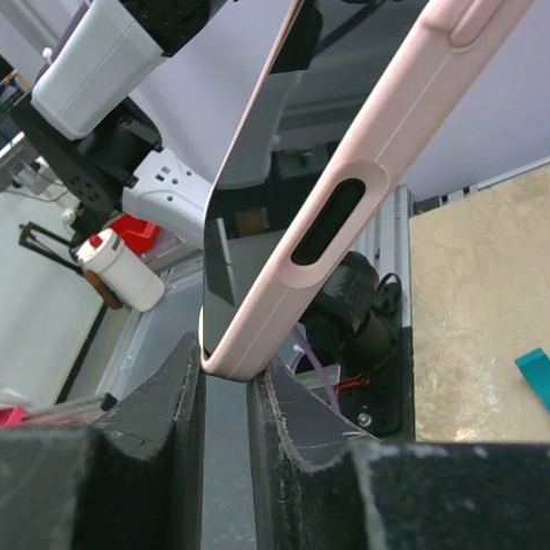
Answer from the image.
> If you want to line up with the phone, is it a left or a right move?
Right.
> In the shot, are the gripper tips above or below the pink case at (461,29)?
Below.
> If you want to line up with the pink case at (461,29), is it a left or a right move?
Right.
